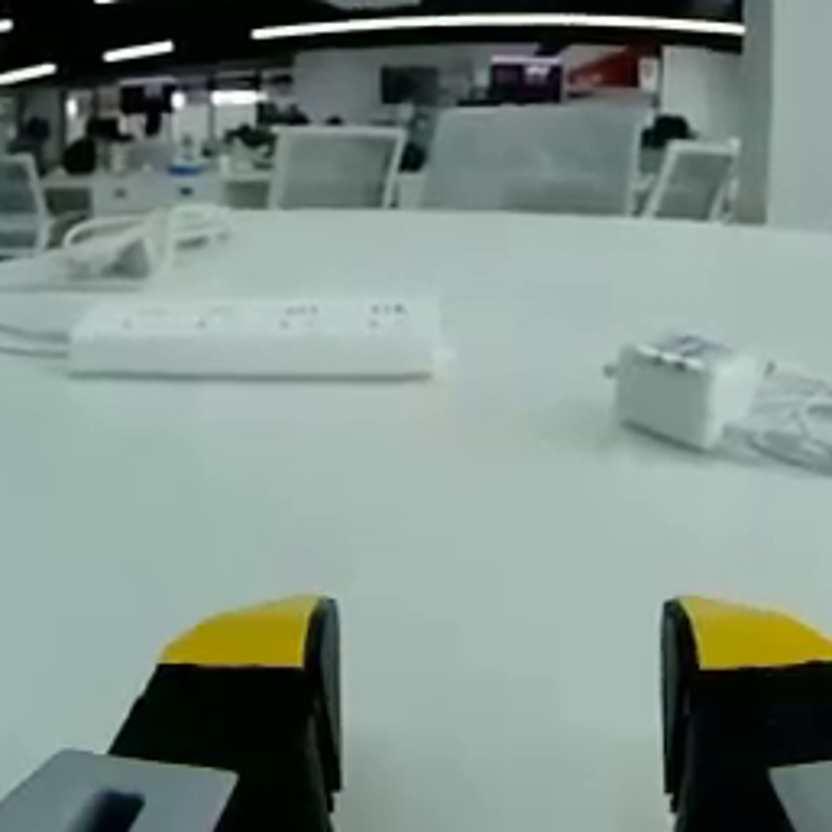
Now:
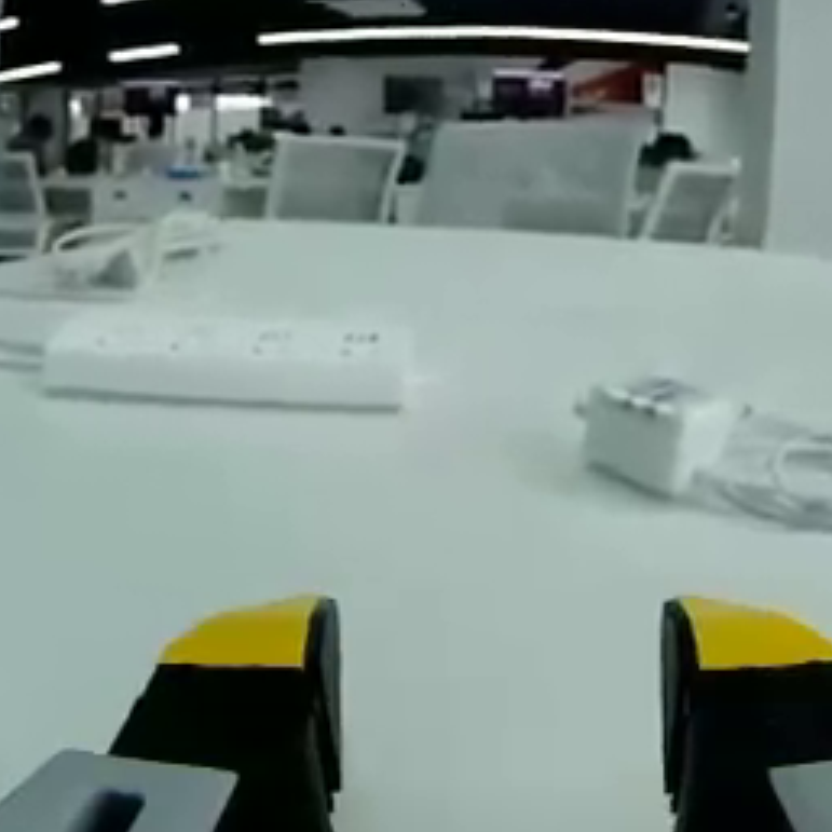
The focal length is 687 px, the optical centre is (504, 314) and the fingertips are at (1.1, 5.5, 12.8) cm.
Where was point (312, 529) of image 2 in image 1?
[337, 500]
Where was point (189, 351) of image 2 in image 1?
[215, 329]
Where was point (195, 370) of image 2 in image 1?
[222, 347]
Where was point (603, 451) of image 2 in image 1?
[635, 409]
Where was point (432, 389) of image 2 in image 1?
[455, 363]
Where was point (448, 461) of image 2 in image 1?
[474, 428]
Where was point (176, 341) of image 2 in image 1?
[202, 320]
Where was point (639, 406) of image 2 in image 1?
[669, 361]
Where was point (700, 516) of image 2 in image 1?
[731, 466]
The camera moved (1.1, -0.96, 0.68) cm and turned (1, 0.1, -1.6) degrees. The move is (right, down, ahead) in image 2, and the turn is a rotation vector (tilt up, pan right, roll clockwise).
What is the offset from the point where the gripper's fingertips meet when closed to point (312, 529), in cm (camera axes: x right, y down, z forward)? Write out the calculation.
In image 1: (337, 500)
Lens distortion: too large to triangulate
Estimated depth ≈ 21.4 cm
Right of the camera ≈ -6.4 cm
Down from the camera ≈ 7.1 cm
From the fingertips = (right, down, depth) − fingertips = (-6.4, 7.1, 21.4) − (1.1, 5.5, 12.8) = (-7.5, 1.6, 8.6) cm
Would closing now pinch that exact spot? no
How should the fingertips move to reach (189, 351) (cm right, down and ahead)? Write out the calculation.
In image 1: (215, 329)
Lens distortion: too large to triangulate
Estimated depth ≈ 30.9 cm
Right of the camera ≈ -15.3 cm
Down from the camera ≈ 1.8 cm
From the fingertips = (right, down, depth) − fingertips = (-15.3, 1.8, 30.9) − (1.1, 5.5, 12.8) = (-16.4, -3.7, 18.1) cm
Would closing now pinch that exact spot? no
